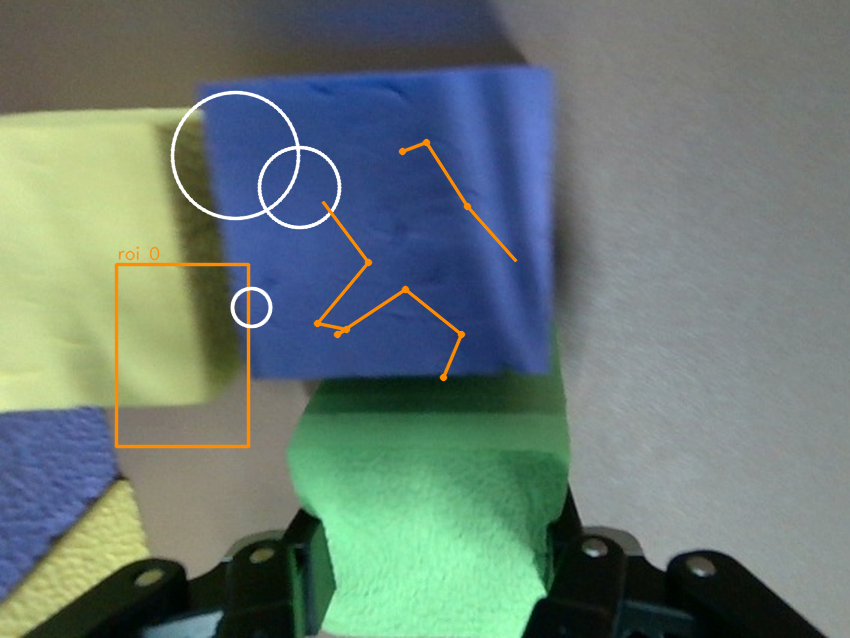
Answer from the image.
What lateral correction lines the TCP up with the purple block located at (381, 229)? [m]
left: 0.008 metres
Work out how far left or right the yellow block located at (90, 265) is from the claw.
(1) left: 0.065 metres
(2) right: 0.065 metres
(1)
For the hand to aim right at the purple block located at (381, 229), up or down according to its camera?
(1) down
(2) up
(2)
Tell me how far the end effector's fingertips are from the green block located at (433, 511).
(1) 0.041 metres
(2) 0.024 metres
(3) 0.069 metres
(1)
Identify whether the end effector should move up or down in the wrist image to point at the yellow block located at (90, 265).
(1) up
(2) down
(1)
